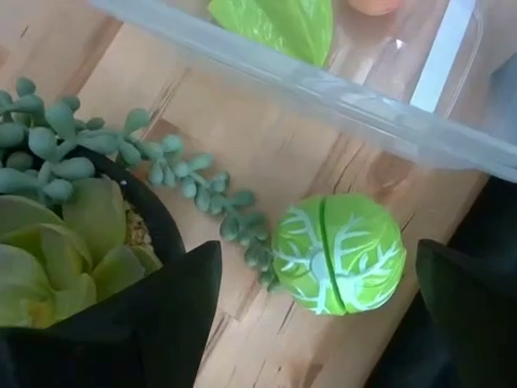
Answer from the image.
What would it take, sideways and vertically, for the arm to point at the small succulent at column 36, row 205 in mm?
84 mm to the left / 18 mm up.

